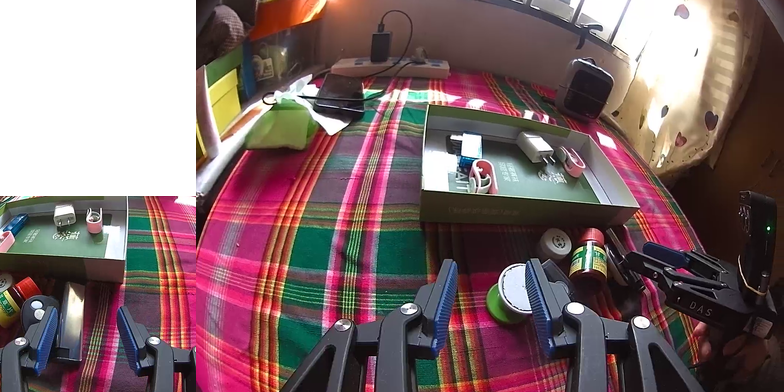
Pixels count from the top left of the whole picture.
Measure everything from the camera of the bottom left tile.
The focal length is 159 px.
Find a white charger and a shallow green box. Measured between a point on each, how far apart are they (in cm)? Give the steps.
White charger: pixel (64, 215), depth ~ 22.8 cm
Shallow green box: pixel (45, 262), depth ~ 16.4 cm
Gap across the image ~ 7.6 cm
Depth gap = 22.8 - 16.4 = 6.4 cm
Total distance = sqrt(gap across the image**2 + depth gap**2) = sqrt(7.6**2 + 6.4**2) = 9.9 cm
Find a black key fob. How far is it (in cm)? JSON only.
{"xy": [37, 308], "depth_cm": 12.6}
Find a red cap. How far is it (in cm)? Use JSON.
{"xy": [28, 288], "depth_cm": 14.3}
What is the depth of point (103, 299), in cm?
15.5
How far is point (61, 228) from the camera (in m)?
0.238
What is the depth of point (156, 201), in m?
0.267
